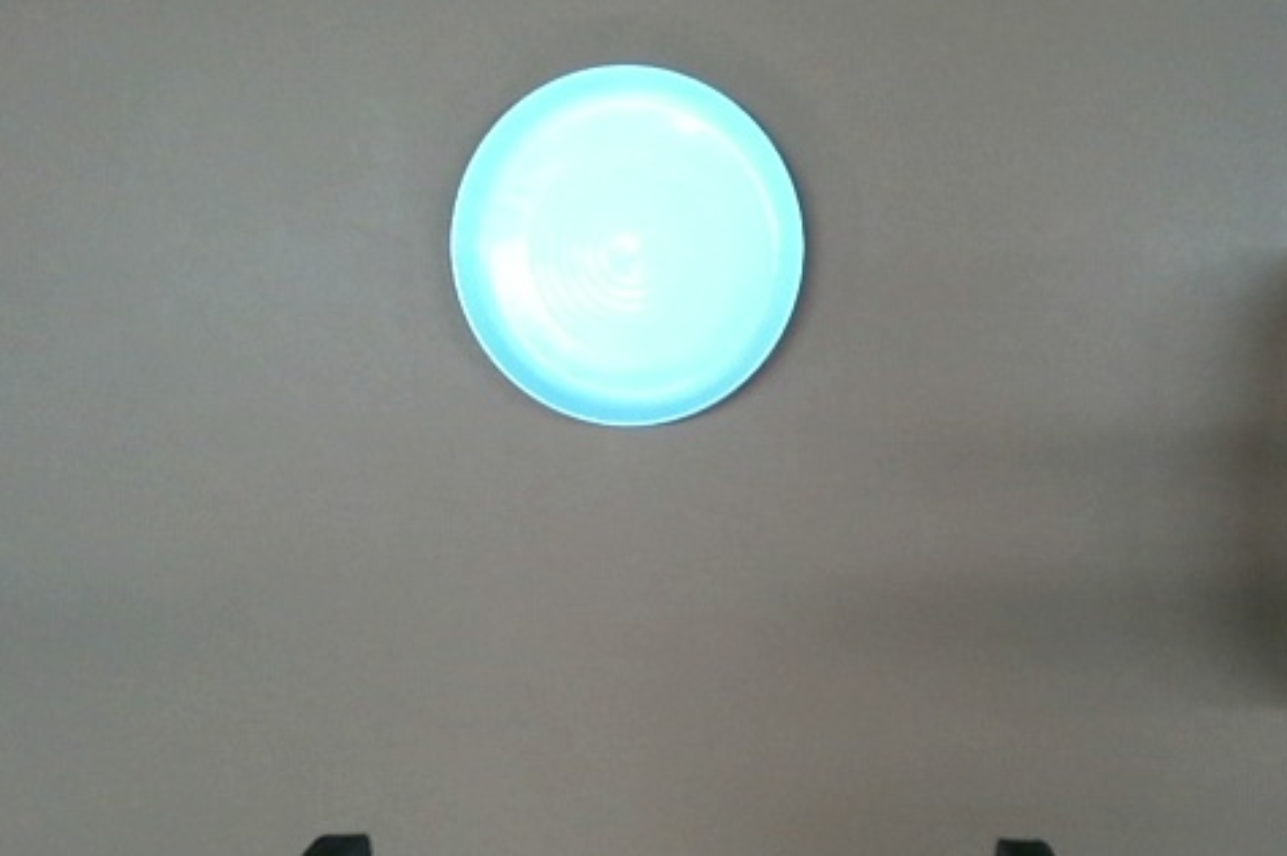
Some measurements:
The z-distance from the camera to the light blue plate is 563 mm.
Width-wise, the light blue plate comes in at 186 mm.
